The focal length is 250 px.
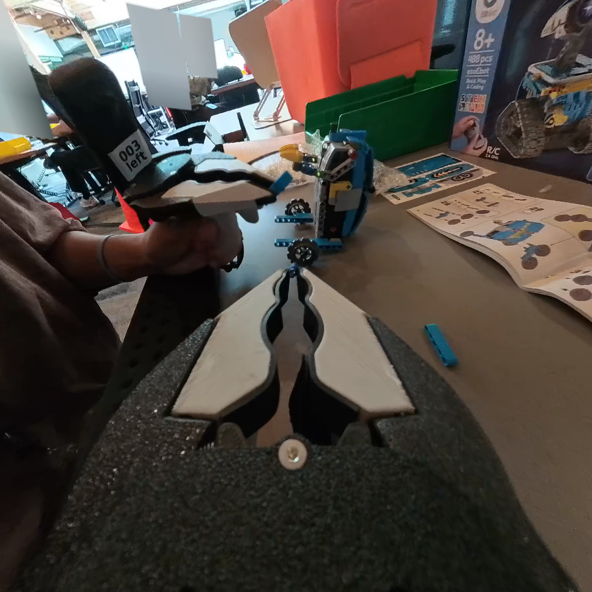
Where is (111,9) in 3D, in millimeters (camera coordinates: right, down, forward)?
(-3087, -4786, 4148)

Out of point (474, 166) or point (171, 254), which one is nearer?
point (171, 254)

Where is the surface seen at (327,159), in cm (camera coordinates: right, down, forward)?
(3.4, -14.7, 26.7)

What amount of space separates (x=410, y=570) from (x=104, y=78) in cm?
30.9

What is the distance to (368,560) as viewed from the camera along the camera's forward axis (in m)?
0.039

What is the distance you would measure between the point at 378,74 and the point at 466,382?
2.335 ft

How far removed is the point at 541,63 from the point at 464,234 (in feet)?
0.810

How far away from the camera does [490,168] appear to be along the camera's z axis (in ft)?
1.315

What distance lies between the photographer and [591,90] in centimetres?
28.2

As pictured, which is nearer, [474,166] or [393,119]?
[474,166]

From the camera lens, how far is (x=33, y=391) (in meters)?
0.226

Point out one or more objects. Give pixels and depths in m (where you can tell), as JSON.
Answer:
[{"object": "small dark-blue pin", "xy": [292, 270]}, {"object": "loose straight light-blue beam", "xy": [440, 349], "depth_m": 0.199}, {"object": "green plastic bin", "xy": [384, 118], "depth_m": 0.446}, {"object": "grey table", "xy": [448, 320], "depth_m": 0.225}]

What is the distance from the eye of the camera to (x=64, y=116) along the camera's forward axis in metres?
0.198

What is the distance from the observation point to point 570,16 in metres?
0.271

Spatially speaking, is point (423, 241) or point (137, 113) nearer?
point (423, 241)

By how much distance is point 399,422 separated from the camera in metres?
0.061

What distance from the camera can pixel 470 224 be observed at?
0.992 ft

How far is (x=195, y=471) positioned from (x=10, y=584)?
258 millimetres
